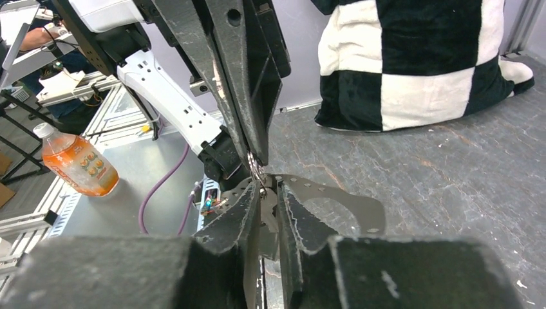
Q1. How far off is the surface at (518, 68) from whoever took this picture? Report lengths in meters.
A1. about 0.582 meters

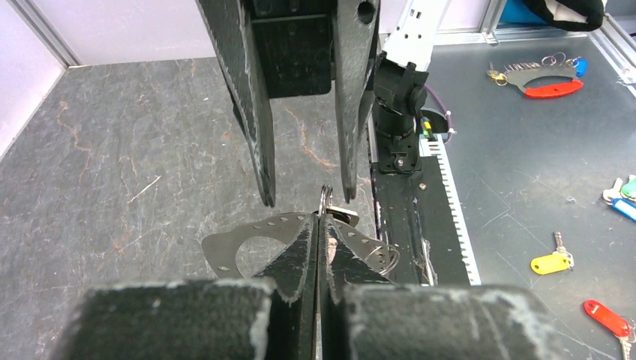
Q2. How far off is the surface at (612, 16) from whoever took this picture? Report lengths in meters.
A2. about 0.738 meters

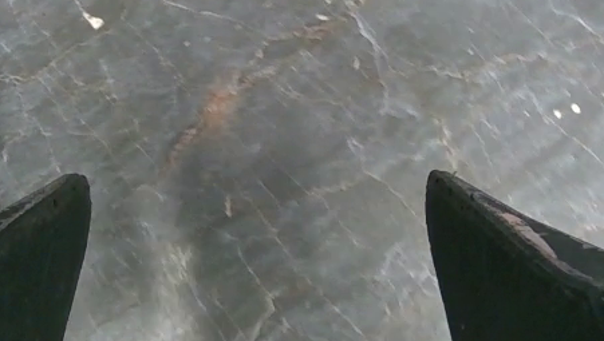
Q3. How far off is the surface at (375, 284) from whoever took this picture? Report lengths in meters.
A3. about 0.217 meters

